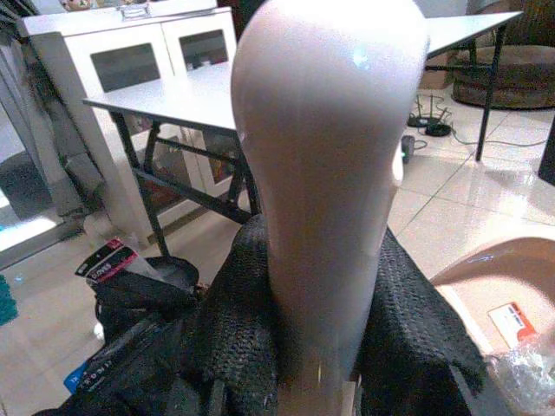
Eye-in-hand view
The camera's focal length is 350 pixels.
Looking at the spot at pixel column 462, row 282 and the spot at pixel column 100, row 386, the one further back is the spot at pixel column 100, row 386.
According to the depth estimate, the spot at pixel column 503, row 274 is 61.2 centimetres from the camera.
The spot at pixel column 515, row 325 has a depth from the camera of 57.3 centimetres.
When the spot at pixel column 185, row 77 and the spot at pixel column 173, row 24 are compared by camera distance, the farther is the spot at pixel column 173, row 24.
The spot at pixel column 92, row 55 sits 118.2 centimetres from the camera.
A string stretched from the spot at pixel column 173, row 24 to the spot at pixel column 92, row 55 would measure 32.0 centimetres.
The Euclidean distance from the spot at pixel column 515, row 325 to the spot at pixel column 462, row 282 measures 9.8 centimetres.
